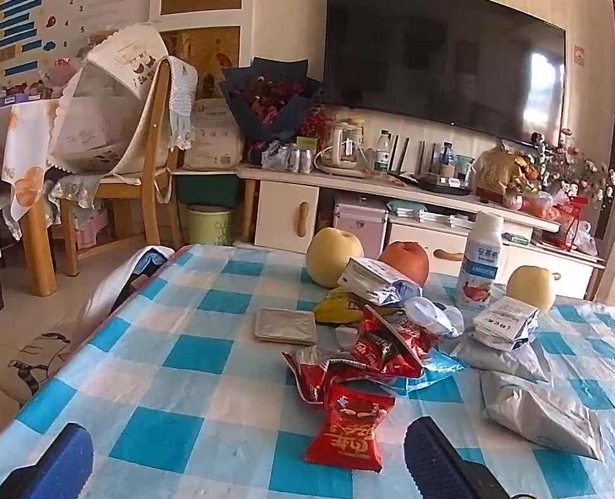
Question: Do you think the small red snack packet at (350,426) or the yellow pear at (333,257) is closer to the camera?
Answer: the small red snack packet

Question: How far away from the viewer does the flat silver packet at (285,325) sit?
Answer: approx. 40.1 centimeters

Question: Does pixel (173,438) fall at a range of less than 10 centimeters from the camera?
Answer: no

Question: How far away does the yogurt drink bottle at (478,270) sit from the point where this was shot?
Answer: approx. 50.2 centimeters

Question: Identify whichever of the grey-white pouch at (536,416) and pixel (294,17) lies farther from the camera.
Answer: pixel (294,17)

